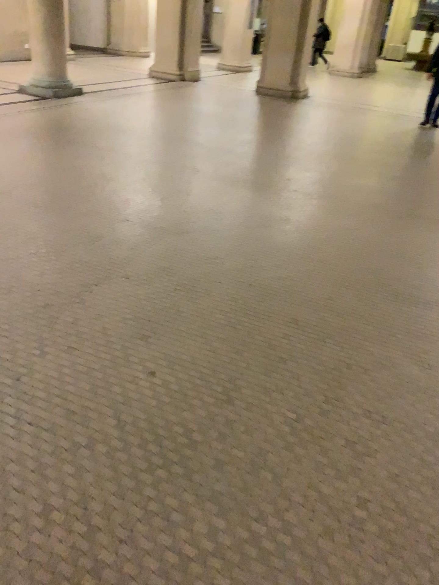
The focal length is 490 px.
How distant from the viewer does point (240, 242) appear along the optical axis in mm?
3314

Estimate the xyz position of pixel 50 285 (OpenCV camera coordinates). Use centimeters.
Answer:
(-90, 0, 259)

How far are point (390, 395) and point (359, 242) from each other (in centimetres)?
168

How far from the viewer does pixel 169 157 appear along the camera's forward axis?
197 inches

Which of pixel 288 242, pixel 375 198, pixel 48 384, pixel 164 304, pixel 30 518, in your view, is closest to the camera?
pixel 30 518

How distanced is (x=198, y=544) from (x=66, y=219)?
8.31 ft

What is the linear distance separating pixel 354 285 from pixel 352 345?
0.64 metres

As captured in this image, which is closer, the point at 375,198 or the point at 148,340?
the point at 148,340

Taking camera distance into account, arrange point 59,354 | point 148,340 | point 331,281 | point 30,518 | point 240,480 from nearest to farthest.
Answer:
point 30,518 → point 240,480 → point 59,354 → point 148,340 → point 331,281

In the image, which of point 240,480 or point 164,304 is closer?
point 240,480

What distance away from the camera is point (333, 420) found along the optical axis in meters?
1.89

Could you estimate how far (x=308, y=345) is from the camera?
232 centimetres

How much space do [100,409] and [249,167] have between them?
3.67 m

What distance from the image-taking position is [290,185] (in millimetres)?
4586

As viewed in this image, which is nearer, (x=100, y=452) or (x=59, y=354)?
(x=100, y=452)

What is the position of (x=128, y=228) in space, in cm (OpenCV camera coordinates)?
(-62, -40, 333)

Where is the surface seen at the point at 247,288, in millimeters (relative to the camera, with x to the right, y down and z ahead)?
(160, 10, 2752)

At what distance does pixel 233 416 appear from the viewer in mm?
1859

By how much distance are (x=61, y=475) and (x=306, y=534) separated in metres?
0.78

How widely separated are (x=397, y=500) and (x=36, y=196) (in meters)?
3.23

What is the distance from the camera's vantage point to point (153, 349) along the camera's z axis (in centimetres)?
218

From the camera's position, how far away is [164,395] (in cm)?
192

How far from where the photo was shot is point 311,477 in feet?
5.39
